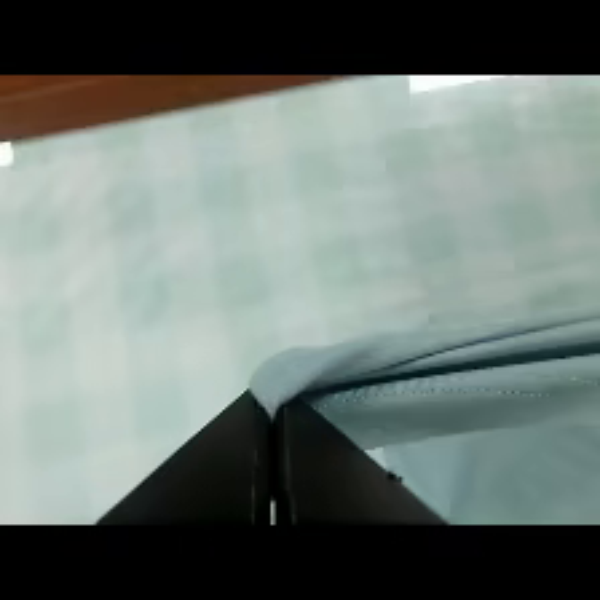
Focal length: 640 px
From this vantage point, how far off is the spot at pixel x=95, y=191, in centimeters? Around 53.6 centimeters.
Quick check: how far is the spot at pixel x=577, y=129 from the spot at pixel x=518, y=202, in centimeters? ~8.7 centimeters
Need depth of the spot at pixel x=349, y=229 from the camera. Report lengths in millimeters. About 522 millimeters from the camera.
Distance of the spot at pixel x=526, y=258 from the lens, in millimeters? I'd estimate 513 millimeters.
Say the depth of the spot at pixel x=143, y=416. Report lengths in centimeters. About 48.5 centimeters from the camera.
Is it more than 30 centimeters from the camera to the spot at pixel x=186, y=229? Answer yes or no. yes
